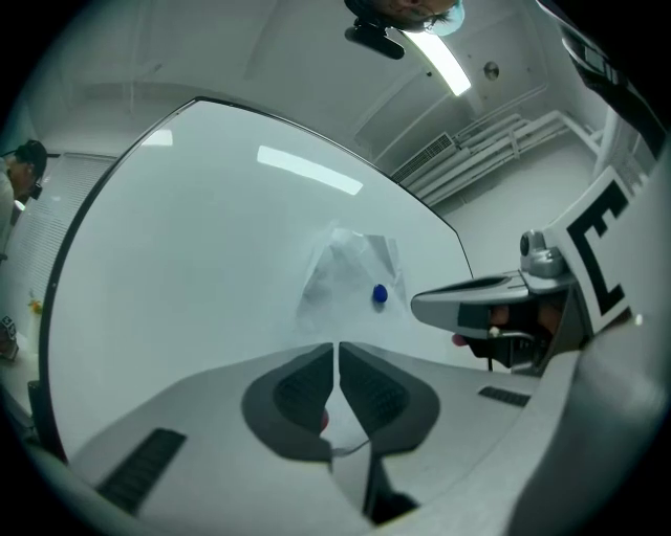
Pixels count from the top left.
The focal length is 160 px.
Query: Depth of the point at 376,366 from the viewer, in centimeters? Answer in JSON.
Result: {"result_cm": 7.3}
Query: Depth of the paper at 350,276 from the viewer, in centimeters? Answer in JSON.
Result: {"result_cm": 22.3}
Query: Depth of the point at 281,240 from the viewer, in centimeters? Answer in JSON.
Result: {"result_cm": 18.9}
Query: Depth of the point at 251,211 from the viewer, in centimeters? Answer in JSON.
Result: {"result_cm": 18.0}
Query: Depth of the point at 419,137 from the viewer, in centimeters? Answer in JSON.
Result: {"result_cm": 136.3}
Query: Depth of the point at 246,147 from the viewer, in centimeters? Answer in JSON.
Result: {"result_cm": 21.2}
